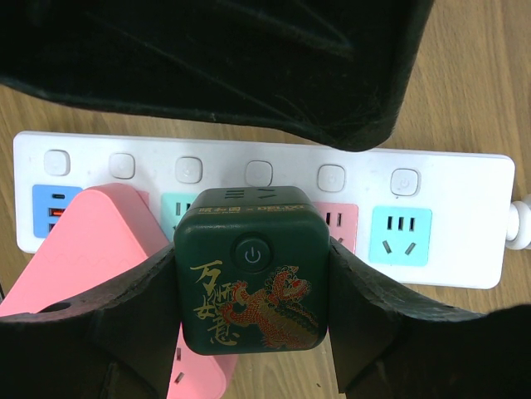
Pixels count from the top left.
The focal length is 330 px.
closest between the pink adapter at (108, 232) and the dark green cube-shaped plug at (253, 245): dark green cube-shaped plug
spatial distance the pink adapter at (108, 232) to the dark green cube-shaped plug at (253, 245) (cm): 10
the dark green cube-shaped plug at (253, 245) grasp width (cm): 5
